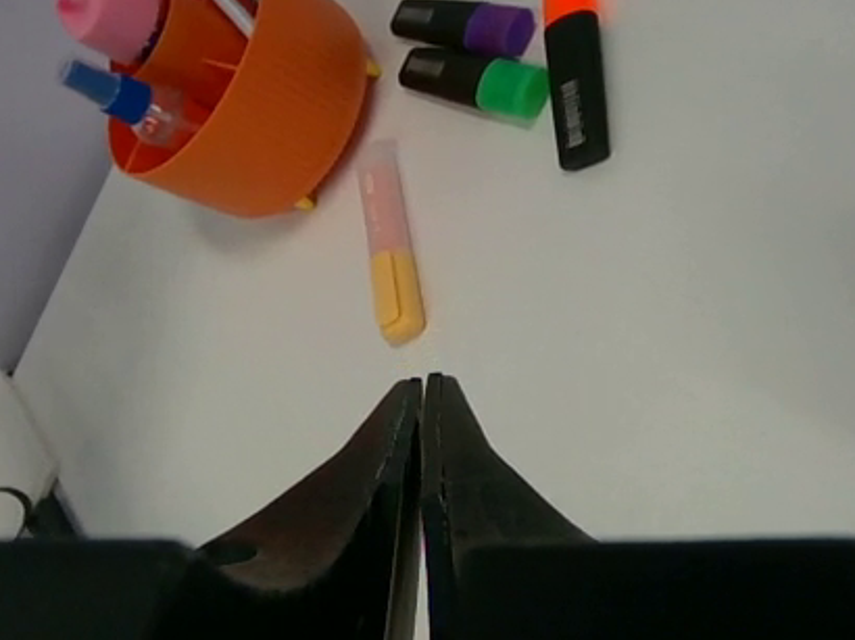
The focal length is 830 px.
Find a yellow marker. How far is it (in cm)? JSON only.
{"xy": [397, 292], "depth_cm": 40.1}
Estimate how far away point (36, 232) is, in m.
0.707
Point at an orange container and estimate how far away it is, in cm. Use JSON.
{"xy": [276, 134], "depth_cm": 43.3}
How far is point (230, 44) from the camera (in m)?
0.442
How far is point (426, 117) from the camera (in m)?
0.449
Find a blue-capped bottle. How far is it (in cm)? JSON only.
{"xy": [161, 115], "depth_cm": 41.5}
